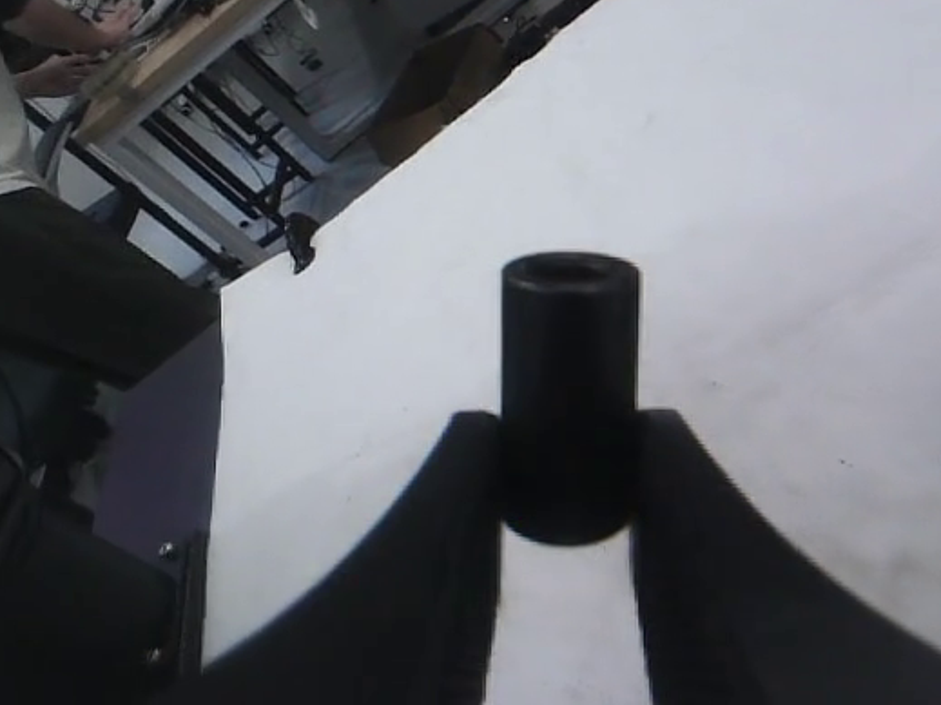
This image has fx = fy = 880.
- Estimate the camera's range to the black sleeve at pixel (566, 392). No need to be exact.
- around 0.10 metres
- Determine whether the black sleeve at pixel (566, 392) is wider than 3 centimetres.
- no
